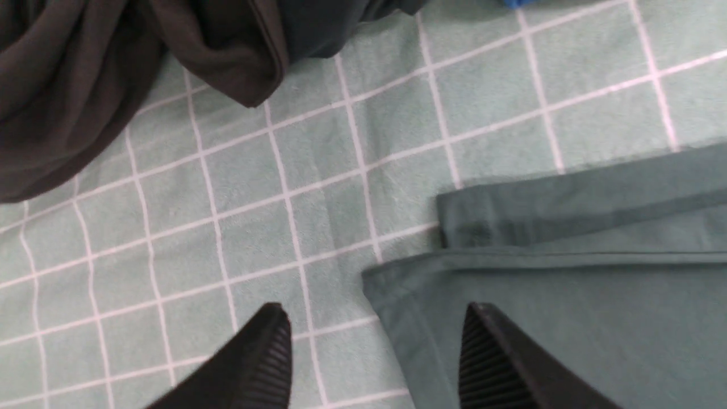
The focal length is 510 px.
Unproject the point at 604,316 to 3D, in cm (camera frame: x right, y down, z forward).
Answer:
(10.6, 4.7, 23.0)

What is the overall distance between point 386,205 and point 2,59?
0.196 metres

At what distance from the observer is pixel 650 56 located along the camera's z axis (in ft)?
0.758

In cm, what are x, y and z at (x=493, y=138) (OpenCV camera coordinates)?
(6.2, -3.6, 25.1)

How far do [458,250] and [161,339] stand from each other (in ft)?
0.606

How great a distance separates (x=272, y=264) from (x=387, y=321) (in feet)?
0.239

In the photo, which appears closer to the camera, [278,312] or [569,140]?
[278,312]

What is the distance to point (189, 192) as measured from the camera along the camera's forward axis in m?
0.307

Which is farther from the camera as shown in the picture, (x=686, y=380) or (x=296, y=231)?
(x=296, y=231)

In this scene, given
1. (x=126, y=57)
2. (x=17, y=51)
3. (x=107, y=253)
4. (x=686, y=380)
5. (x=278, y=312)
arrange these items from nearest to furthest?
(x=278, y=312)
(x=686, y=380)
(x=17, y=51)
(x=126, y=57)
(x=107, y=253)

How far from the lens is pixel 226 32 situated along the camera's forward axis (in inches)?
9.73

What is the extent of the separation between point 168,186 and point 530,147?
0.690 feet

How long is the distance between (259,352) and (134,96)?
0.269 meters

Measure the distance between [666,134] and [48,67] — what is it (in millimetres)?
295

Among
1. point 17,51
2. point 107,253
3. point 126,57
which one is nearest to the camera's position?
point 17,51

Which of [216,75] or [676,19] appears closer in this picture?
[676,19]

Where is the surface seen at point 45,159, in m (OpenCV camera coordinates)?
(-0.177, -0.029, 0.285)

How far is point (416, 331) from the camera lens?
0.844 ft

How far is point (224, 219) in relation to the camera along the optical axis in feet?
0.979

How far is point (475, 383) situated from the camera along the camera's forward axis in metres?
0.106

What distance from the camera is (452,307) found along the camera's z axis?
25.3 cm

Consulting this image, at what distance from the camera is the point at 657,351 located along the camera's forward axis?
0.734 feet

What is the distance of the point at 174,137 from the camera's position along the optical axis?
312 mm
